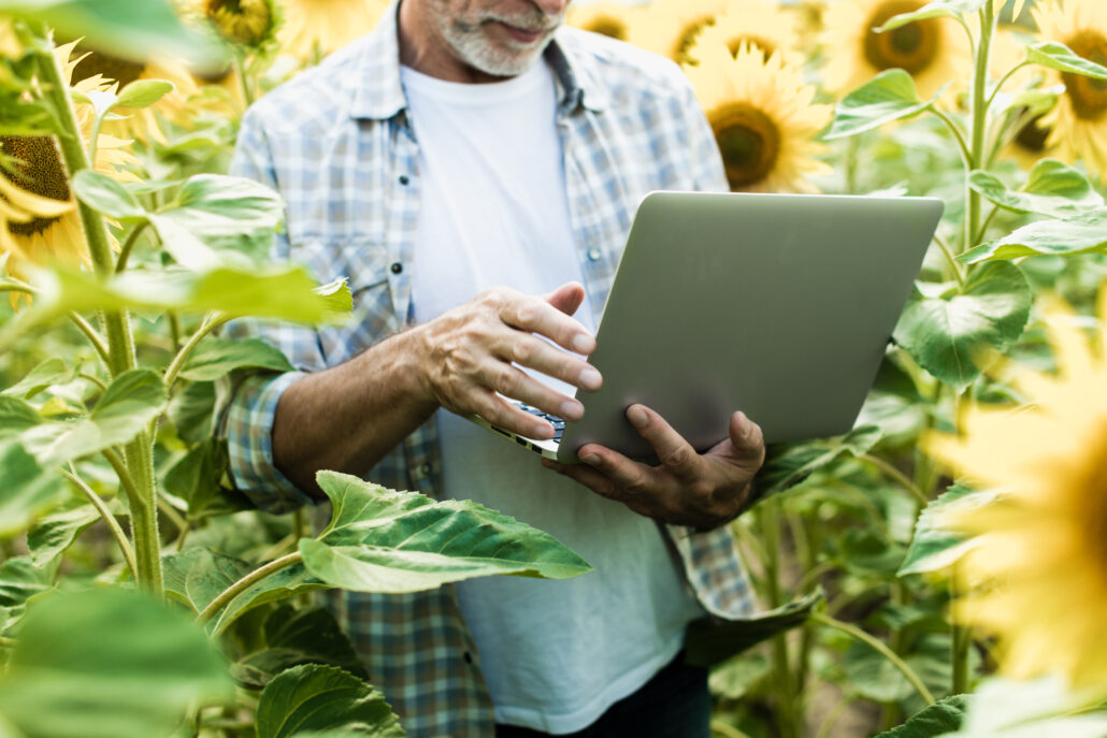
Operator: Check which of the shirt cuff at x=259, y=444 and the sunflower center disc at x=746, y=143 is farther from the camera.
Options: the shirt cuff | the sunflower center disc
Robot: the sunflower center disc
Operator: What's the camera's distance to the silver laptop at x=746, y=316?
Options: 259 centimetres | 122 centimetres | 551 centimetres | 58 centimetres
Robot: 122 centimetres
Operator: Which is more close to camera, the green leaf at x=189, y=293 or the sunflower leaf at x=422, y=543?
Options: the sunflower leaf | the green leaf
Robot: the green leaf
